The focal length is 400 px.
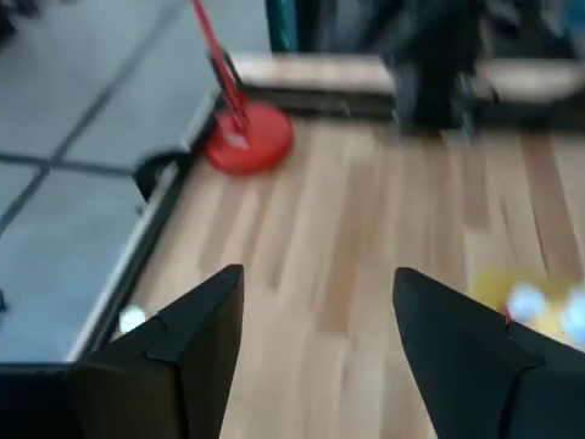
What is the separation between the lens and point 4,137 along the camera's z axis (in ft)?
7.09

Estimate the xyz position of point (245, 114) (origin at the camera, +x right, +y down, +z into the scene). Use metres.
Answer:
(-0.075, -0.166, 0.621)

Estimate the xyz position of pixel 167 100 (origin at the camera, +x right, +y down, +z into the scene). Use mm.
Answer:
(-715, -679, 2237)

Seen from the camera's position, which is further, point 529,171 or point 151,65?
point 151,65

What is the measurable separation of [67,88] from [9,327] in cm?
160.1

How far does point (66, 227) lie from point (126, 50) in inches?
59.44

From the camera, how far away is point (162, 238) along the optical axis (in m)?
0.55

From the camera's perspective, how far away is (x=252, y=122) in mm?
651

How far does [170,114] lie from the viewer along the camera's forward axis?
2152 millimetres

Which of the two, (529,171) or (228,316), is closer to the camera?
(228,316)

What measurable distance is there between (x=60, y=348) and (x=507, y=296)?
145.3 cm

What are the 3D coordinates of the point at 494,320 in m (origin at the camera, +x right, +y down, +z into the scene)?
(0.037, 0.019, 0.074)

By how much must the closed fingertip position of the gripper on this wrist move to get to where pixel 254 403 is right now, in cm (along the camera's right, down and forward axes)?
(-4.9, 17.4, 30.3)

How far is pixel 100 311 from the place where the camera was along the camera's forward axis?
47.5 centimetres

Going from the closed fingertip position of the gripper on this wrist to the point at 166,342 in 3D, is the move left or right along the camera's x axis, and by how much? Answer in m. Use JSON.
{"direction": "left", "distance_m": 0.029}

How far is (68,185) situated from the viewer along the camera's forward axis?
1.87 metres

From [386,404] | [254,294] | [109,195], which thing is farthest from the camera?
[109,195]

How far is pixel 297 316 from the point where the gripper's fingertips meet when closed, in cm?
37.1

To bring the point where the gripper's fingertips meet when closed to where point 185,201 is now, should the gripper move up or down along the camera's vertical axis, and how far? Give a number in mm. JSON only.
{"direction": "up", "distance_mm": 47}

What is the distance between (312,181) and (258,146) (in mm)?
100

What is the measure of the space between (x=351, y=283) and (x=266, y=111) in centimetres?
33.6

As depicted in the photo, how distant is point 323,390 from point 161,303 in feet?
0.74

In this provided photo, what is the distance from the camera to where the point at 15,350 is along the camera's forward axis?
1.37 meters

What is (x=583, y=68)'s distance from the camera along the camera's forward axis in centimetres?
69.9

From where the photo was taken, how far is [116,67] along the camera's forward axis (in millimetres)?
2517

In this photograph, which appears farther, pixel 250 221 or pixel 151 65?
pixel 151 65

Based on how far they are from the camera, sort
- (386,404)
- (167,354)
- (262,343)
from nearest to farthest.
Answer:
(167,354)
(386,404)
(262,343)
